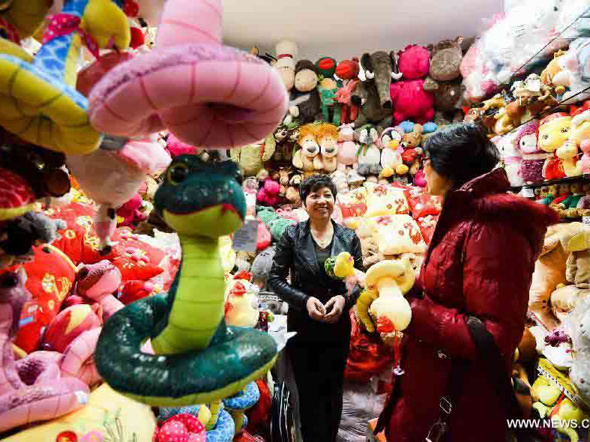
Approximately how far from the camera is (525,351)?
1.79 m

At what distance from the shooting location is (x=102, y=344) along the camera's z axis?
431 mm

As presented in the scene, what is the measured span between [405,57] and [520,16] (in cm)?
118

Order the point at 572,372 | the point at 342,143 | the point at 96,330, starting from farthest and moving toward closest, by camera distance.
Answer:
the point at 342,143, the point at 572,372, the point at 96,330

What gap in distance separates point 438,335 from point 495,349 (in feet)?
0.42

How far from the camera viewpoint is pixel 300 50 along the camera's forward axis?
144 inches

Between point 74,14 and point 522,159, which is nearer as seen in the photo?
point 74,14

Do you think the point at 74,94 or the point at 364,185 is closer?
the point at 74,94

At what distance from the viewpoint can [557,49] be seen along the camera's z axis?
6.59 ft

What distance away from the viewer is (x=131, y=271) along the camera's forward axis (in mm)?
1139

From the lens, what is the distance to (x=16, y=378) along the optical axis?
21.2 inches

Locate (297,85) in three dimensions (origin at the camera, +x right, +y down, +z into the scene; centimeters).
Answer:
(3, -128, 340)

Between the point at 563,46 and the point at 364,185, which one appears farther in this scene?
the point at 364,185

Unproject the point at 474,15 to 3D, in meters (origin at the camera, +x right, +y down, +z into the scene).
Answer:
(1.50, -1.71, 3.04)

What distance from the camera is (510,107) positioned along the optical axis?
7.28ft

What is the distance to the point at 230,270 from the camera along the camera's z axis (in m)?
1.40

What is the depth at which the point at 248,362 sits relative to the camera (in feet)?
1.39

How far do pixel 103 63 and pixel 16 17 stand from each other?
0.11 metres

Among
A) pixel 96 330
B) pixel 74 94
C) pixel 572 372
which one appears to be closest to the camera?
pixel 74 94

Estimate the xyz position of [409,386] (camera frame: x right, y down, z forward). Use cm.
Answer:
(33, 48, 105)

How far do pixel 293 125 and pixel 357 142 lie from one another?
2.08 ft

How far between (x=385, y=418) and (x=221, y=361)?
94 cm

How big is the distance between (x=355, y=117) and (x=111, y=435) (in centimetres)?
330
